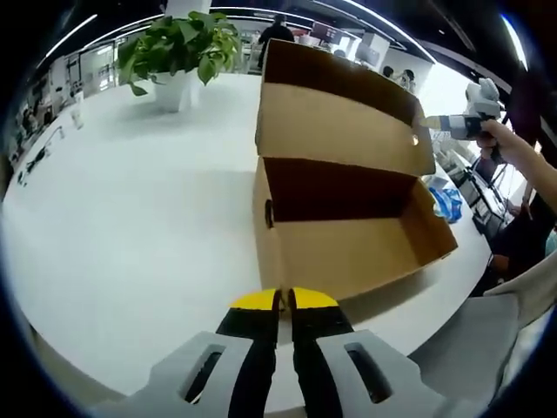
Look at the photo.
<question>Tell me the distance from the camera to the point at column 169, row 243.</question>
<answer>Maybe 19.6 cm.</answer>
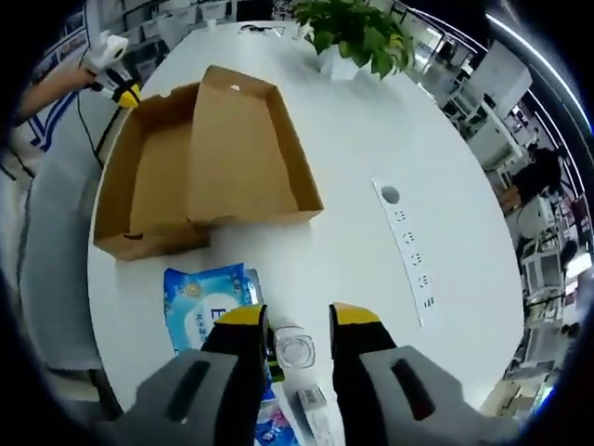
<question>Tell me the distance from the camera to the point at column 248, row 253.</question>
<answer>Maybe 26.0 cm.</answer>
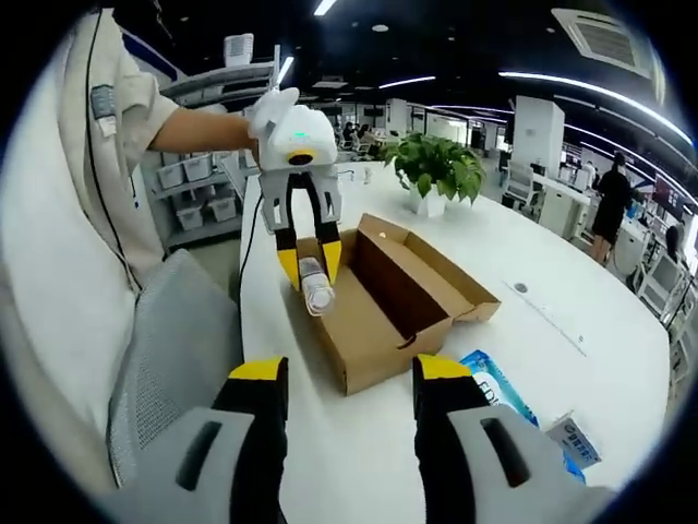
<question>Tell me the distance from the camera to the point at column 207, row 180.</question>
<answer>Maybe 199.3 cm.</answer>
